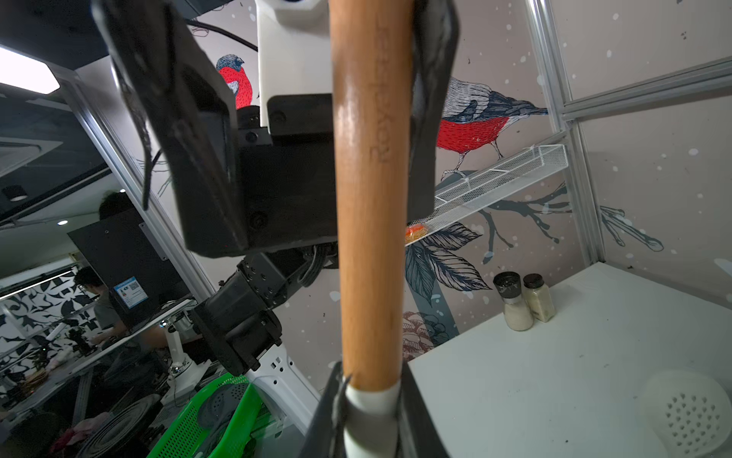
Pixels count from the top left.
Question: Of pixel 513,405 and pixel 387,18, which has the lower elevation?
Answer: Pixel 513,405.

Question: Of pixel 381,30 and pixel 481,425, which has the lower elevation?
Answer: Pixel 481,425.

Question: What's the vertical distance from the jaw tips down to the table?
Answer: Around 463 mm.

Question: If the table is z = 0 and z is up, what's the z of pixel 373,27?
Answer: Around 549 mm.

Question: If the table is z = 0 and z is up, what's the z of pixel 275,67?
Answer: Around 589 mm.

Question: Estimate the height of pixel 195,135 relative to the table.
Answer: Around 552 mm.

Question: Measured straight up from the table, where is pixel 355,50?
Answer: Around 547 mm.

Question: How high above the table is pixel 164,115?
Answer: Around 558 mm.

